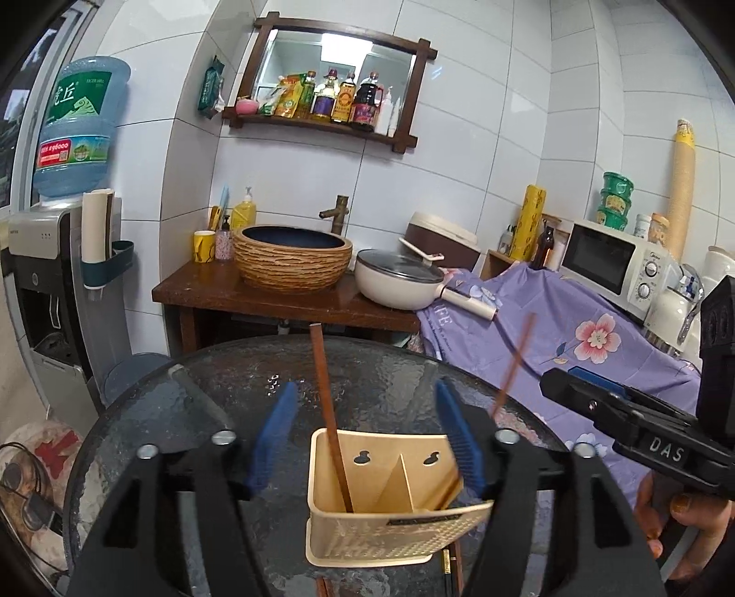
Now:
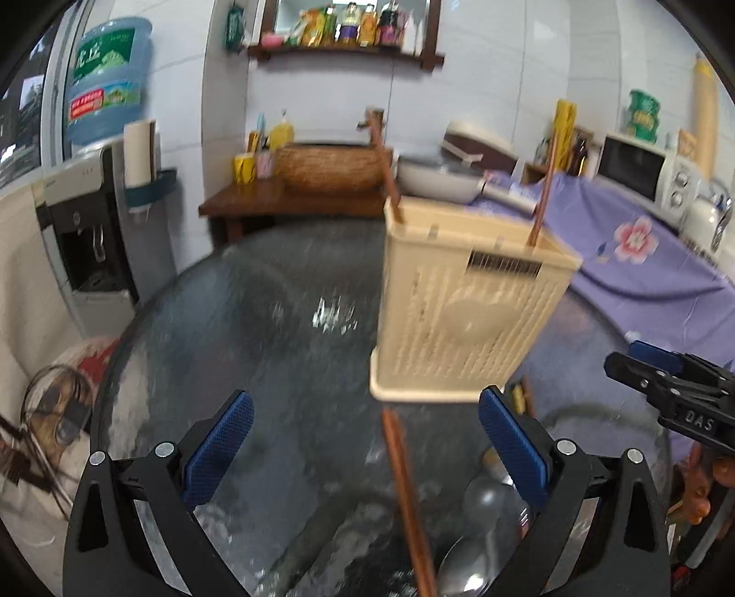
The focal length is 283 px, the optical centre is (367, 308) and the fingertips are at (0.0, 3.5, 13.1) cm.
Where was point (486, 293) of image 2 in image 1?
[407, 530]
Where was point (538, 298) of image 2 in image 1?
[460, 523]
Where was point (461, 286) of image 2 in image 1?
[382, 530]
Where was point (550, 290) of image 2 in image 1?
[472, 519]
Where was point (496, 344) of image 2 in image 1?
[421, 542]
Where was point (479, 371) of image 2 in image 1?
[407, 552]
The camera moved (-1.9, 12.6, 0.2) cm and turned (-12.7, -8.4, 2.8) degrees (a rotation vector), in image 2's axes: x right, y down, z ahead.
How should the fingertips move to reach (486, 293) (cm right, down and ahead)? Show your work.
Match in image 1: (407, 530)
Lens distortion: too large to triangulate
Depth ≈ 17.2 cm
Right of the camera ≈ 7.8 cm
Down from the camera ≈ -1.0 cm
From the fingertips = (right, down, depth) - fingertips = (7.8, -1.0, 17.2) - (0.0, 3.5, 13.1) = (7.8, -4.5, 4.1) cm
Between the fingers? no
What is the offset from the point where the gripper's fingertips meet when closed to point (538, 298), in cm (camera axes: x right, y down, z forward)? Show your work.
Match in image 1: (460, 523)
Lens distortion: too large to triangulate
Depth ≈ 17.2 cm
Right of the camera ≈ 12.0 cm
Down from the camera ≈ -0.7 cm
From the fingertips = (right, down, depth) - fingertips = (12.0, -0.7, 17.2) - (0.0, 3.5, 13.1) = (12.0, -4.2, 4.1) cm
Between the fingers? no
